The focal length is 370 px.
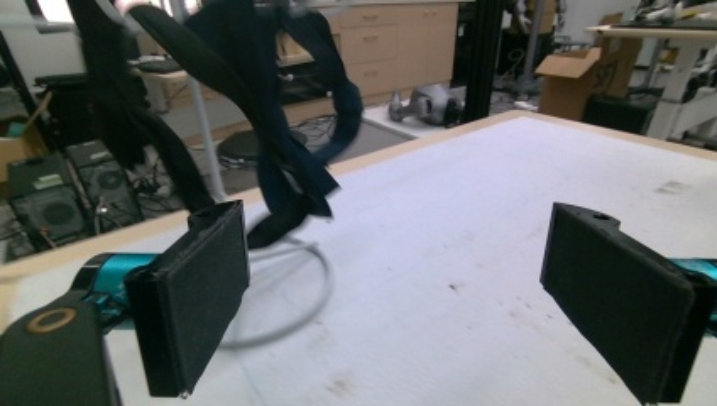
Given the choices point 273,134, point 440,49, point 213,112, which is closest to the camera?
point 273,134

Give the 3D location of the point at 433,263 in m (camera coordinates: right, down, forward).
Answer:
(0.069, 0.055, 0.337)

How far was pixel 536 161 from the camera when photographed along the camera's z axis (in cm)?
53.0

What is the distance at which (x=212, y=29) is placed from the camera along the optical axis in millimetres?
161

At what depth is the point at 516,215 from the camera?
0.40m

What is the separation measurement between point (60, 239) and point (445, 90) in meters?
2.28

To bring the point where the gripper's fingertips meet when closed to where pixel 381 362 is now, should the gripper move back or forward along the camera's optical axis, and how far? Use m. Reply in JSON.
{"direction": "forward", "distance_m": 0.132}

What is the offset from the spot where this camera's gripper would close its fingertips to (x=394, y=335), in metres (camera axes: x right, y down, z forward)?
(0.016, 0.089, 0.151)

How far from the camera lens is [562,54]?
2.15 m

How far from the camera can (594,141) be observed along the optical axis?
59.7 cm

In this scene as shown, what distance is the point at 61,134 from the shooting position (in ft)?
7.17

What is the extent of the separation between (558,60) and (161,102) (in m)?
2.10

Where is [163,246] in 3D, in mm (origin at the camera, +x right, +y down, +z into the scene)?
(-197, 43, 368)

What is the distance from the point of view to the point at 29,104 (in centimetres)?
211.5

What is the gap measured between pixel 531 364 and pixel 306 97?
2.85m

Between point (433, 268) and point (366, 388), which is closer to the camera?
point (366, 388)

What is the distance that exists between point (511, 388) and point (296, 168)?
188 mm

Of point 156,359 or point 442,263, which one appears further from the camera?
point 442,263

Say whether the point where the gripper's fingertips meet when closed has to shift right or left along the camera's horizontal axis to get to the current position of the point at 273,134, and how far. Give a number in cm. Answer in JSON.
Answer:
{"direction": "left", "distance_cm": 5.3}

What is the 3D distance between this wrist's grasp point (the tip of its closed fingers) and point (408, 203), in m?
0.32

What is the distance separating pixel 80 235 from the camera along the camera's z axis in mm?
1267

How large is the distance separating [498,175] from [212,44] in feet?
1.36

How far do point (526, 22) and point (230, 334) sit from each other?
12.861ft

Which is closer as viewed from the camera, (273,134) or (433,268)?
(273,134)

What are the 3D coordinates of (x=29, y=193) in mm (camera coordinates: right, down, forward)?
(-1026, -29, 1134)

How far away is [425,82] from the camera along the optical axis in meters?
3.39

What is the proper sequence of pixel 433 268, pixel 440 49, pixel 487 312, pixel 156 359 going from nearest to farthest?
pixel 156 359, pixel 487 312, pixel 433 268, pixel 440 49
